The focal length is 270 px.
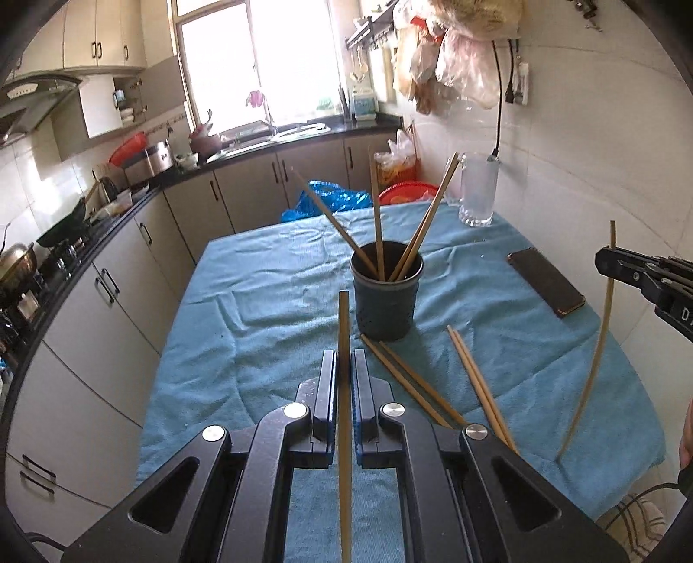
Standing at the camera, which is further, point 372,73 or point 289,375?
point 372,73

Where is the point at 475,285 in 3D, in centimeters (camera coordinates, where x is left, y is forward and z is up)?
(-20.9, 38.8, 0.6)

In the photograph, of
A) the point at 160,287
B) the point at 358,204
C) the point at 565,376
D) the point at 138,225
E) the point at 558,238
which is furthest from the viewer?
the point at 160,287

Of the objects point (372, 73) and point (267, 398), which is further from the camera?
point (372, 73)

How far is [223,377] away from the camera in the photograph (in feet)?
1.016

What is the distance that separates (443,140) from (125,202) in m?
1.513

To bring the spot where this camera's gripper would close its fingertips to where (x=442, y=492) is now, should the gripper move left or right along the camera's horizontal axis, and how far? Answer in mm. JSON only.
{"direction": "right", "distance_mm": 21}

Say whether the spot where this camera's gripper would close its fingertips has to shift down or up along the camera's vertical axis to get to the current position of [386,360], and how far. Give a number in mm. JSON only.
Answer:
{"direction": "down", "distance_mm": 50}

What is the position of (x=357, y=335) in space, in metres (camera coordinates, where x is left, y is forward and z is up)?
(-0.017, 0.344, -0.062)

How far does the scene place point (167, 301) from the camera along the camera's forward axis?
1214 millimetres

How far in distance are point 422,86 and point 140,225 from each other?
142.3 centimetres

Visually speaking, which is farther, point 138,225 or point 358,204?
point 138,225

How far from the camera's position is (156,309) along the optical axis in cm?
109.1

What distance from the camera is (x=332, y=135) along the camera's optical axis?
4.131ft

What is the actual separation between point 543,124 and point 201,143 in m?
1.816

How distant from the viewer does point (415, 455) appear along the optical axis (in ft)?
0.179

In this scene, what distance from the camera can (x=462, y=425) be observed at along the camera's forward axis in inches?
9.08

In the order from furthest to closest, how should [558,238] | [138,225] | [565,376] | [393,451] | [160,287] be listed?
[160,287] > [138,225] > [558,238] > [565,376] > [393,451]

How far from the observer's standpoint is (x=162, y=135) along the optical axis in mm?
1400

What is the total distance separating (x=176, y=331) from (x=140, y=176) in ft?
4.509

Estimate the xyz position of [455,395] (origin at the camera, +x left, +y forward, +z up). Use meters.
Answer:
(-0.124, 0.262, -0.119)

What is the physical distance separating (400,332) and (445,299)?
0.102 meters

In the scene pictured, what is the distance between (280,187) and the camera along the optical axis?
139.5cm

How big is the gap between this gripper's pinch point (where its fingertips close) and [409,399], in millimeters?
176

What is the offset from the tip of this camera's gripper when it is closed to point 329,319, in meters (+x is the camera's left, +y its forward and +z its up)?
(0.021, 0.240, -0.008)

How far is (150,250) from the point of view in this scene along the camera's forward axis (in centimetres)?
109.5

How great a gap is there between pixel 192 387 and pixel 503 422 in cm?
38.0
